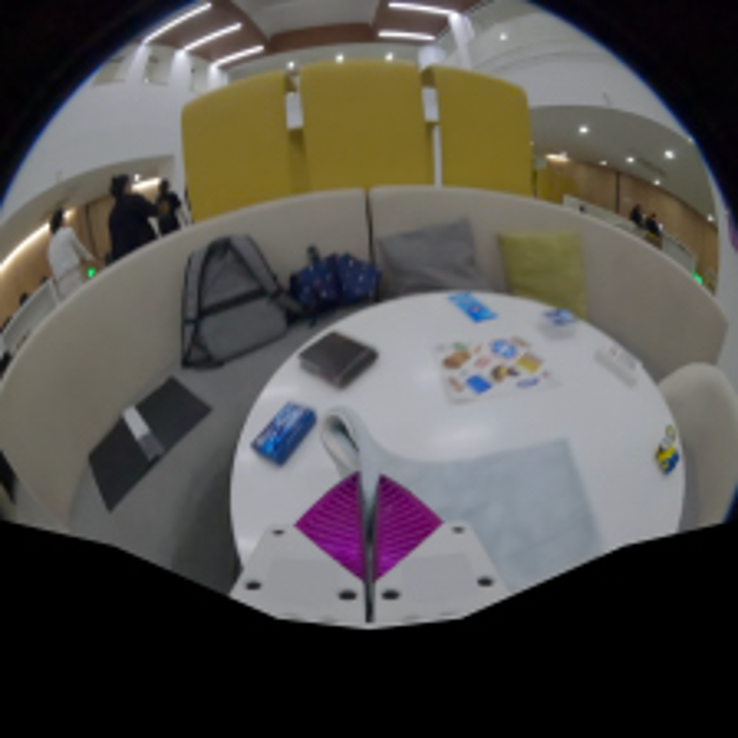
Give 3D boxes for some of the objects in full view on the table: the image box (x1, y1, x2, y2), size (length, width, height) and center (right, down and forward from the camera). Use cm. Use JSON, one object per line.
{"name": "blue tissue pack", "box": [250, 402, 316, 465], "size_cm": [9.1, 5.0, 2.4], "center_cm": [-11.6, 9.2, 38.4]}

